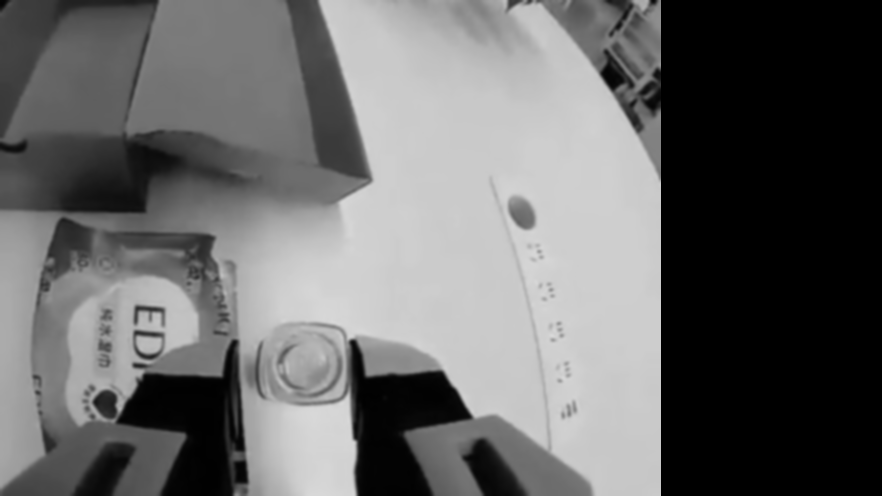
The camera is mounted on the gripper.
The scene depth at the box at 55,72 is 24.2 cm.
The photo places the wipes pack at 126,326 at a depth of 16.9 cm.
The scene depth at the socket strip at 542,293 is 30.8 cm.
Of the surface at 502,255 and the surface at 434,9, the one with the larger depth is the surface at 434,9.
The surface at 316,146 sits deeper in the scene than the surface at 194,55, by 7.0 cm.
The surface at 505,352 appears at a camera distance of 27.3 cm.
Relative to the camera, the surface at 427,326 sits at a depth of 26.2 cm.
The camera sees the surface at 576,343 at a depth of 29.8 cm.
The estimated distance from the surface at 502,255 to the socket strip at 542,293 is 6.3 cm.
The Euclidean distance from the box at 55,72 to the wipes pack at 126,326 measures 27.5 cm.
